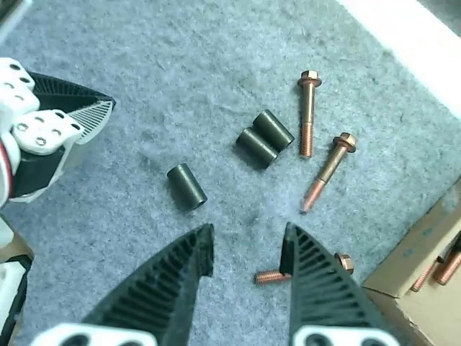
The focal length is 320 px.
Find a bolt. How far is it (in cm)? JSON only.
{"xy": [310, 81], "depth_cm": 27.9}
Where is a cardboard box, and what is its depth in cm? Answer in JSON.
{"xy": [428, 313], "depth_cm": 25.7}
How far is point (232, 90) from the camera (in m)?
0.286
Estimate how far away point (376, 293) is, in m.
0.234
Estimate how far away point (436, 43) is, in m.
0.312
